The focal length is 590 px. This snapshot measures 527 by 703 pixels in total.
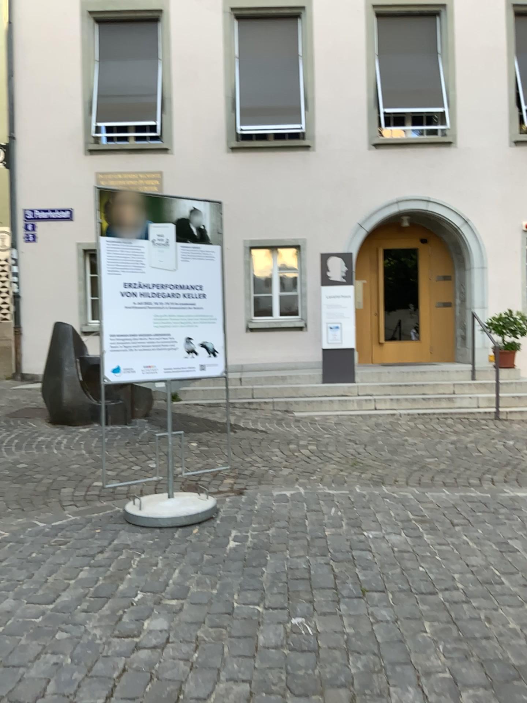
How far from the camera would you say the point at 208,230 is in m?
4.24

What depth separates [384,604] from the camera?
2.71m

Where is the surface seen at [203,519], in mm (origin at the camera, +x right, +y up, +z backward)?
(-399, -1180, -3953)

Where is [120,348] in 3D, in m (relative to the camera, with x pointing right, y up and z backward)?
(-0.95, -0.03, -3.93)

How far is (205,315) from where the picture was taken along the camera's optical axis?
13.9 ft

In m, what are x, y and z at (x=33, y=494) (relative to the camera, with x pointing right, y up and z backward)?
(-1.73, -1.14, -4.43)

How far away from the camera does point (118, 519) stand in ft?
12.7

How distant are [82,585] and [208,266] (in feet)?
7.44

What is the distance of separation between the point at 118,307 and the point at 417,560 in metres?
2.43

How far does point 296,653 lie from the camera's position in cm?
229

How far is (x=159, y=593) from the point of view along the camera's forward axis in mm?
2812

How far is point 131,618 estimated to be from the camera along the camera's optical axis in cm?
256

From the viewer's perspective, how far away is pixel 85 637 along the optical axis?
2400 mm

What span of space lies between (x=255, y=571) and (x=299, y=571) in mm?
231

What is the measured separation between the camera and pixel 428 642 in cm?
238

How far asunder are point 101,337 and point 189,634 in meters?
2.09

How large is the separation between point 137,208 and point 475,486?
11.5ft
